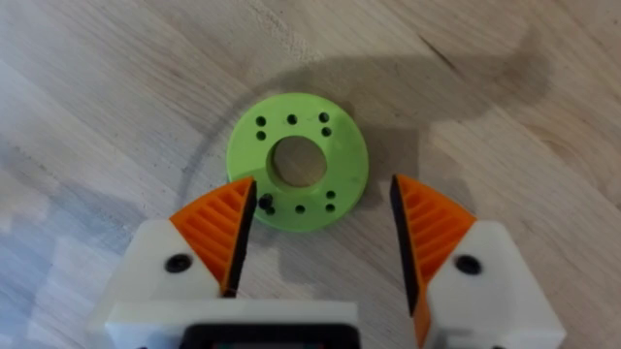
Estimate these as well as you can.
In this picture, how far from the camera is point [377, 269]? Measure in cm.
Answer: Approximately 25.0 cm
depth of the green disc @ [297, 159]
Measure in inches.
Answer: Approximately 9.3 in
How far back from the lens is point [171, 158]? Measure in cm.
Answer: Approximately 24.2 cm
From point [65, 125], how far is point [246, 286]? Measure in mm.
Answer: Approximately 167 mm
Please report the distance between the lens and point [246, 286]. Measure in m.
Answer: Approximately 0.258 m
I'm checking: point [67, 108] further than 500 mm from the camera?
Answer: No
